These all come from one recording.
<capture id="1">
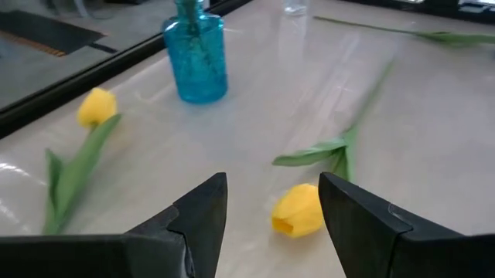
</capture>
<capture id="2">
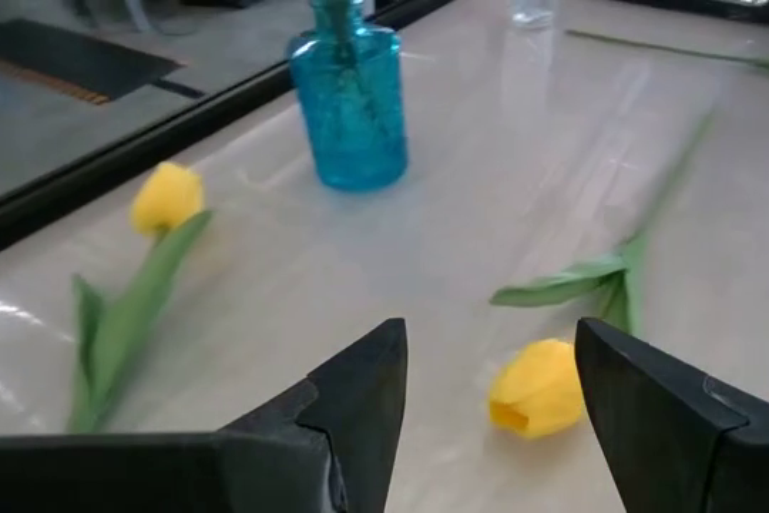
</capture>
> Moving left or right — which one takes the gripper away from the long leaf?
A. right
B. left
A.
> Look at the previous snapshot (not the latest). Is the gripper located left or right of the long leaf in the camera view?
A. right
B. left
A.
